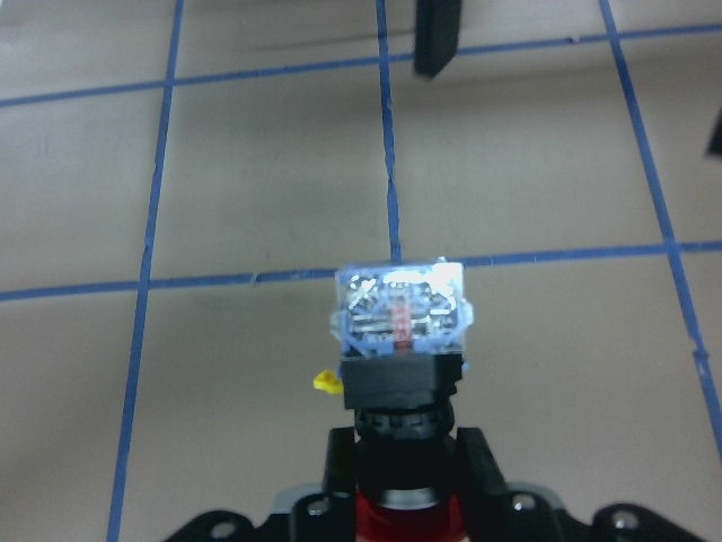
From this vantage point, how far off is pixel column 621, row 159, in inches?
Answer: 19.3
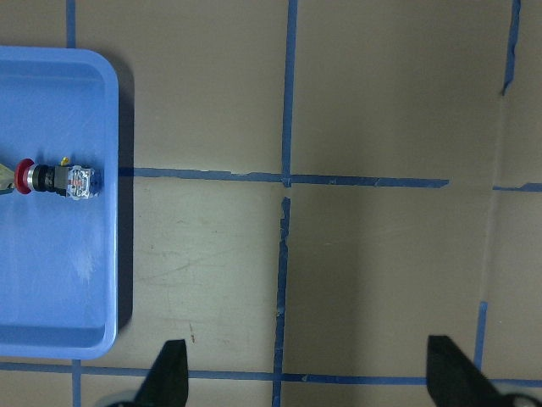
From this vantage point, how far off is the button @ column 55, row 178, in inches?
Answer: 16.1
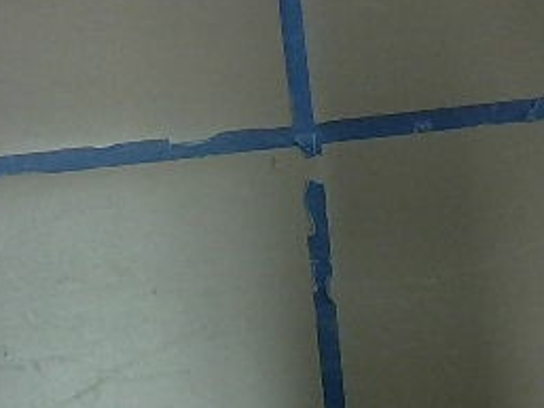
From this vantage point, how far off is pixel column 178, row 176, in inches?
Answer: 17.7
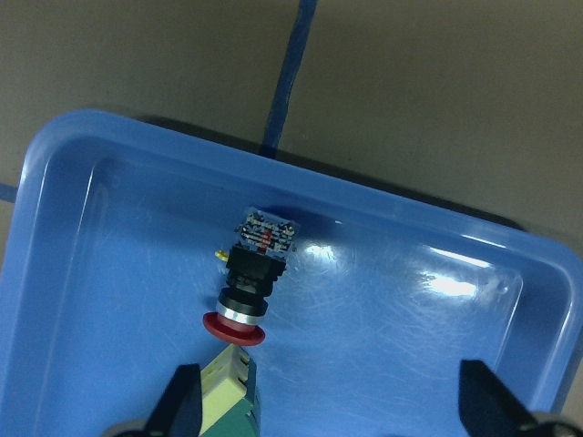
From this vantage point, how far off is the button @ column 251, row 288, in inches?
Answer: 9.4
